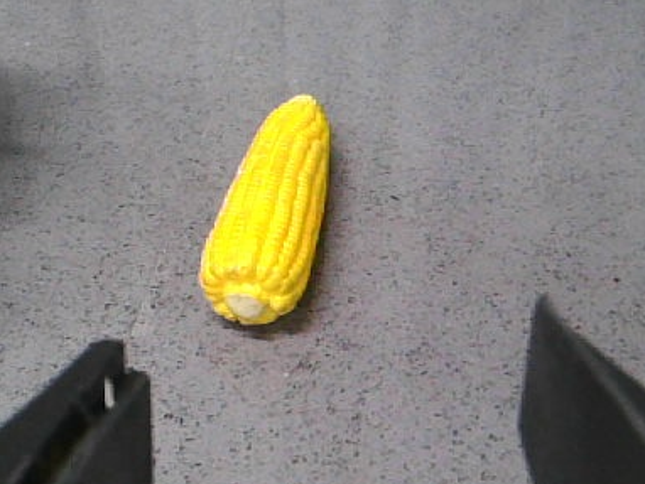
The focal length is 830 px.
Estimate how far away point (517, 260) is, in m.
0.438
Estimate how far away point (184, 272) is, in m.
0.429
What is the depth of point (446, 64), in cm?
61.1
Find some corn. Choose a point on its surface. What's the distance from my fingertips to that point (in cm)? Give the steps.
Where the fingertips would meet: pixel (336, 393), depth ≈ 11.7 cm
Corn: pixel (262, 240), depth ≈ 38.3 cm
Forward = object depth − fingertip depth = 38.3 − 11.7 = 26.6 cm
Right of the fingertips ≈ -2.7 cm
Down from the fingertips ≈ 0.2 cm
Straight-line distance = √(forward² + right² + down²) = √(26.6² + (-2.7)² + 0.2²) = 26.7 cm
